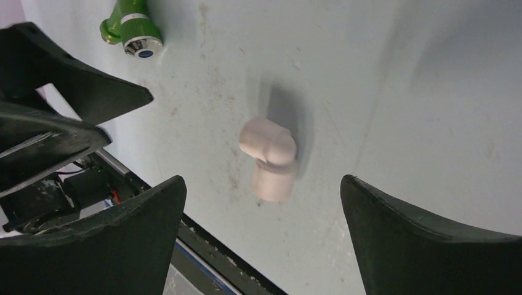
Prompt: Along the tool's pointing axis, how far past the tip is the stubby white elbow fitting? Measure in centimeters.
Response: 5.2 centimeters

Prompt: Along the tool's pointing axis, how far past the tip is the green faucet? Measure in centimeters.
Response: 17.7 centimeters

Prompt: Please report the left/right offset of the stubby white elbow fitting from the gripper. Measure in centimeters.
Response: right 0.4 centimeters

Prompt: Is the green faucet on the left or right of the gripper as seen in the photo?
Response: left

